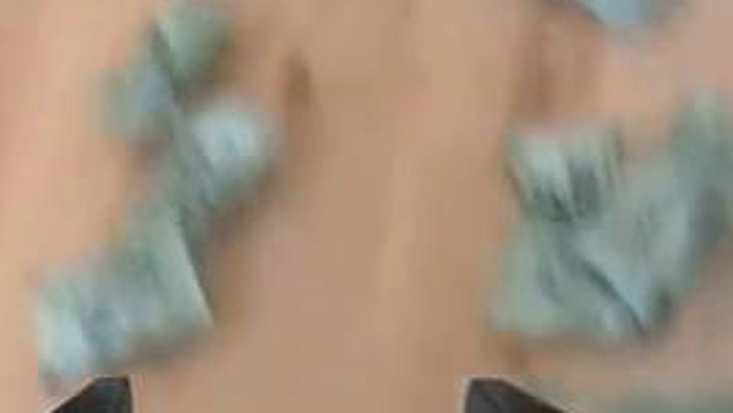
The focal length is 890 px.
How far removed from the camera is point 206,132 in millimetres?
252

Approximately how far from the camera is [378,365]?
0.734 ft

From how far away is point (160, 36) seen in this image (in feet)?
0.877

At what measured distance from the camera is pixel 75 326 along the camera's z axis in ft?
0.774

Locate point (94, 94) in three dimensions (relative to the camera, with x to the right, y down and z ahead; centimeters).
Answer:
(-8.3, -3.4, 26.3)

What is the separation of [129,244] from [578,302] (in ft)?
0.388

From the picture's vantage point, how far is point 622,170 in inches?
9.02

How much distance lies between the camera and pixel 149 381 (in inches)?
9.22

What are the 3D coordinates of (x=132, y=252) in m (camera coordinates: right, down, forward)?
(-0.065, 0.013, 0.240)

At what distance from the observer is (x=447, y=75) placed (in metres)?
0.253

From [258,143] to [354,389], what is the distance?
72 mm

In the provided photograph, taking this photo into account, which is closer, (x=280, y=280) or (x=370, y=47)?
(x=280, y=280)

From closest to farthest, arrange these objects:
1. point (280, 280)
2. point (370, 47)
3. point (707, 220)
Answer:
1. point (707, 220)
2. point (280, 280)
3. point (370, 47)

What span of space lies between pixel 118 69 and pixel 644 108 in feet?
0.482

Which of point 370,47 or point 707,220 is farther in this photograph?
point 370,47

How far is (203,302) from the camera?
232mm

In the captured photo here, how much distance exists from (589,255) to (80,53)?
0.572 feet

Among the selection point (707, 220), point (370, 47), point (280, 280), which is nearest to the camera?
point (707, 220)

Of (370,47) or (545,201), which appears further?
(370,47)

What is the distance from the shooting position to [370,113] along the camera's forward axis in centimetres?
25.4

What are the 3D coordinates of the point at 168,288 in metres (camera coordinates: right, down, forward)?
(-0.054, 0.022, 0.234)

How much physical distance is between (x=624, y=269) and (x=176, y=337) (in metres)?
0.115
